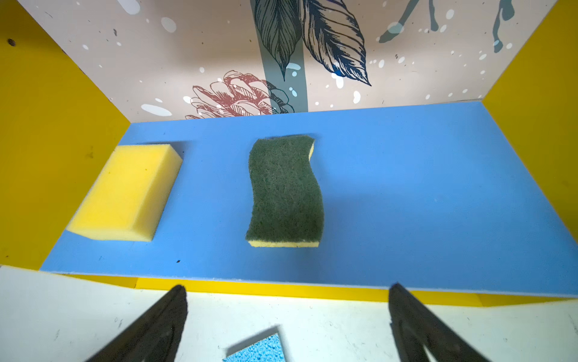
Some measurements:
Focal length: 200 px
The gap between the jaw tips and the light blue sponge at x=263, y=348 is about 9 inches.
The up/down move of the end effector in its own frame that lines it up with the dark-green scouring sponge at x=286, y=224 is 1 inch down.
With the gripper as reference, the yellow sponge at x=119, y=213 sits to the left.
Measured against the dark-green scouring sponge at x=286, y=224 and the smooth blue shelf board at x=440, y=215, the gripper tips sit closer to the dark-green scouring sponge.
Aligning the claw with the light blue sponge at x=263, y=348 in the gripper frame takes 1 inch left and 8 inches down.
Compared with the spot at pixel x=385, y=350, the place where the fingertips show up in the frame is higher.
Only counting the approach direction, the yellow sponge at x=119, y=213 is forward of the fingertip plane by 4 inches.
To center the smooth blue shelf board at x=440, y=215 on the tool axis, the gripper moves 6 inches right and 1 inch down.
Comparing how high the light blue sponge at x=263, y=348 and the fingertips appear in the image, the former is lower.
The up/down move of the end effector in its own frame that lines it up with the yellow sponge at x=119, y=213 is 1 inch down.
